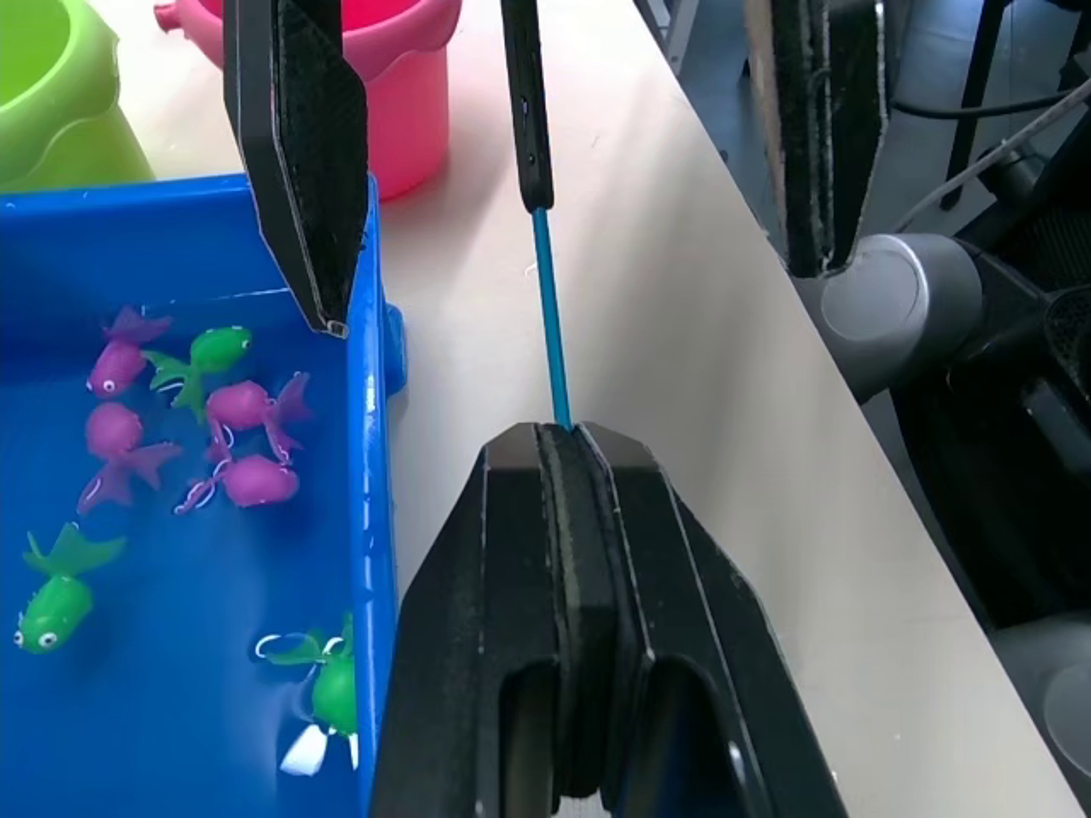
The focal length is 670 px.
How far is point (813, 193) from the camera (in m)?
0.086
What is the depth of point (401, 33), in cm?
26.5
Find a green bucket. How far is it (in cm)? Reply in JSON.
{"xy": [65, 135], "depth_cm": 24.5}
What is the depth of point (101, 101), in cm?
25.2
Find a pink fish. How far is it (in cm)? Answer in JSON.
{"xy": [115, 430], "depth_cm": 23.5}
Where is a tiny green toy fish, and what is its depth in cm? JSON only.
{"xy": [334, 685], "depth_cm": 19.3}
